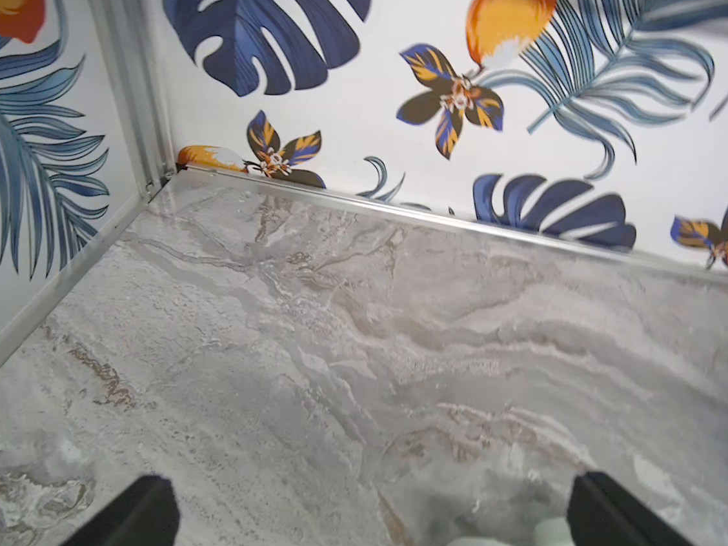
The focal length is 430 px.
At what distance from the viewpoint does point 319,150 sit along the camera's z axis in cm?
50.4

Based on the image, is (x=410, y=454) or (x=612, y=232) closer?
(x=410, y=454)

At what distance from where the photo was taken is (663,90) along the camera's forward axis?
392 millimetres

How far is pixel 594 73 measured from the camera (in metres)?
0.396

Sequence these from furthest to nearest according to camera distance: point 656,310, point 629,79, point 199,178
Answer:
1. point 199,178
2. point 656,310
3. point 629,79

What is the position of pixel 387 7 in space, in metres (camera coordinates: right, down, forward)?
(0.023, -0.232, 0.396)

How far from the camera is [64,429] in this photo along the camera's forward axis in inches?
11.24

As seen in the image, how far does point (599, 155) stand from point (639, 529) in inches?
17.63

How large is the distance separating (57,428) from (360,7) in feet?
1.299

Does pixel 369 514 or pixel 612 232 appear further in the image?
pixel 612 232

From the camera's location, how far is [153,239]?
0.415 metres

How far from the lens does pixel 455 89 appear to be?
1.422 ft

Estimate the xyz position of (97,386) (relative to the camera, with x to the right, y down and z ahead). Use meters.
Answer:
(-0.184, 0.073, 0.308)

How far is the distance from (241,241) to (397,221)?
0.545 feet

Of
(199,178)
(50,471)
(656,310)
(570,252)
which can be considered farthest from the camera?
(199,178)

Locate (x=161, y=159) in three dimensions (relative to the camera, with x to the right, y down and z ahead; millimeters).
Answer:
(-235, -125, 509)

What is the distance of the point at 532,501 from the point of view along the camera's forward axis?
0.282 meters

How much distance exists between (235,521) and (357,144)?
0.365m

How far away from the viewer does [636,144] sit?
429 millimetres

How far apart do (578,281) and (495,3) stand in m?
0.262

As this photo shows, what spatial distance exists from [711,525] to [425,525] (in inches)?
7.57

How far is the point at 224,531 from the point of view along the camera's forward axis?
0.255 m

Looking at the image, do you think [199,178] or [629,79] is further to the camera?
[199,178]
